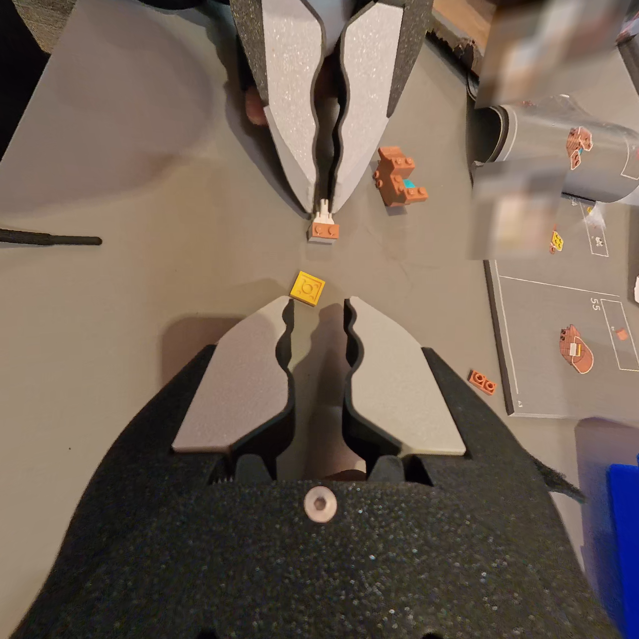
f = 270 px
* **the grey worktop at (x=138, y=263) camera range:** 143 mm
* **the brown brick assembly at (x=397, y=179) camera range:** 178 mm
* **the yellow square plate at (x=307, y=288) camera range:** 157 mm
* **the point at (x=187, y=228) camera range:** 154 mm
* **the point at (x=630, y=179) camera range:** 211 mm
